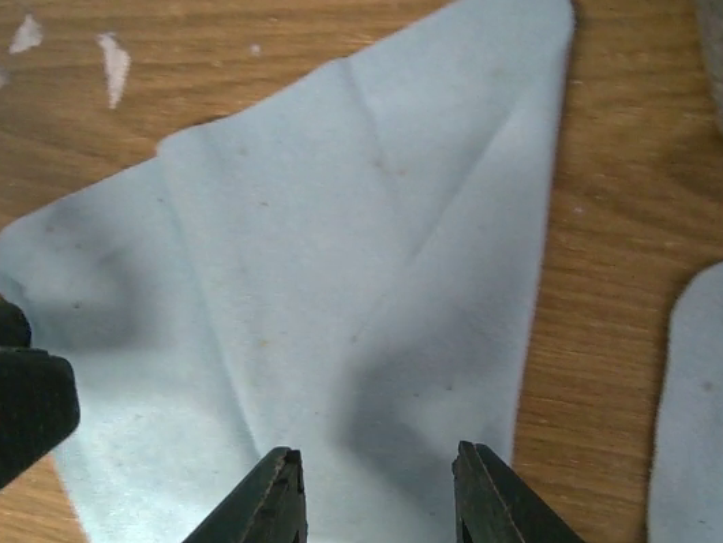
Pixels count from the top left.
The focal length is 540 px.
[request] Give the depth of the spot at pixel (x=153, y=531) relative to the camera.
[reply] 4.8 in
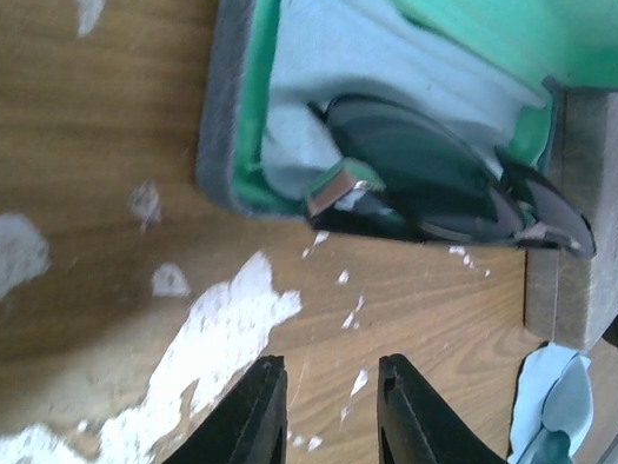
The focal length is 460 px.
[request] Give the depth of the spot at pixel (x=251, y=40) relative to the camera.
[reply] 3.6 in
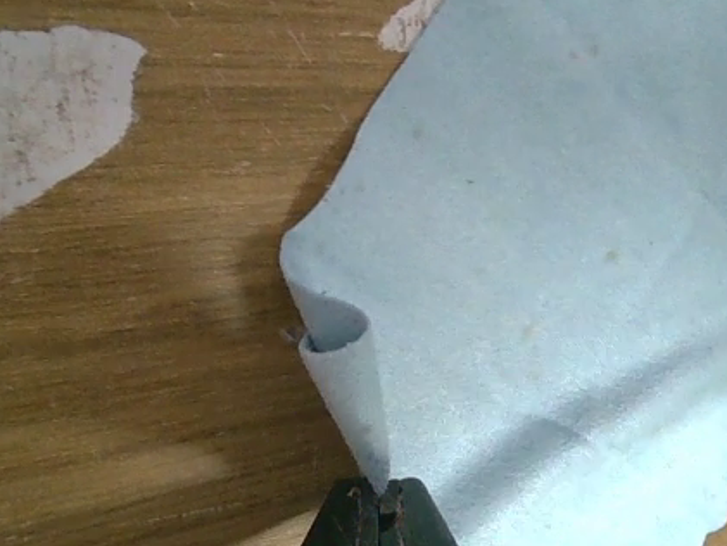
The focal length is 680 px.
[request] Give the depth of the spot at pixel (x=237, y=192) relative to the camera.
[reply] 3.3 in
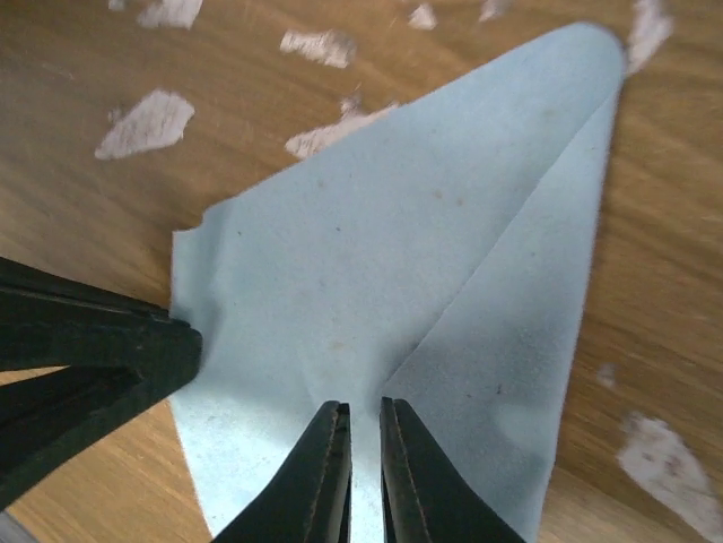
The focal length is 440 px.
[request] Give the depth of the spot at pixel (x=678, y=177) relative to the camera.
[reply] 3.3 in
